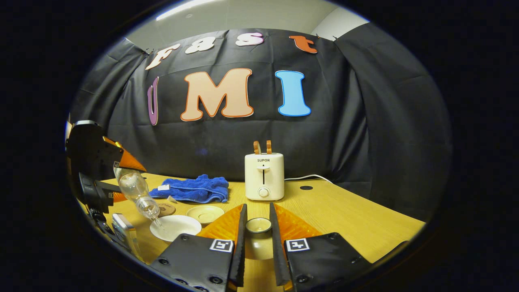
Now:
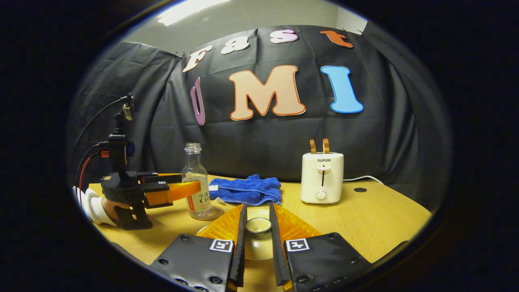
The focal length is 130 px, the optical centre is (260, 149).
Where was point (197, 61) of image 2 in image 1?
[161, 59]
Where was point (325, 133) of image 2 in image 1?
[271, 134]
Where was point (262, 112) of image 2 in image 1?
[211, 114]
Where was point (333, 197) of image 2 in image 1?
[275, 194]
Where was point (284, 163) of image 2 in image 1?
[230, 163]
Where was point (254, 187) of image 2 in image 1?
[201, 186]
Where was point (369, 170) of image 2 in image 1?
[315, 169]
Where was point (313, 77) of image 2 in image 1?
[265, 81]
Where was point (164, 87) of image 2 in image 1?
[125, 85]
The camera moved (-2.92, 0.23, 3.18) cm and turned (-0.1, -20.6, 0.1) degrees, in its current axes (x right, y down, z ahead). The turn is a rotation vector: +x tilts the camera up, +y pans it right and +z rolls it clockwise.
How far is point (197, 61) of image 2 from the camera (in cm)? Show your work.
Match in image 1: (161, 59)
Lens distortion: too large to triangulate
Depth ≈ 67.9 cm
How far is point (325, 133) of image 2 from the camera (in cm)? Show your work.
Match in image 1: (271, 134)
Lens distortion: too large to triangulate
Depth ≈ 51.8 cm
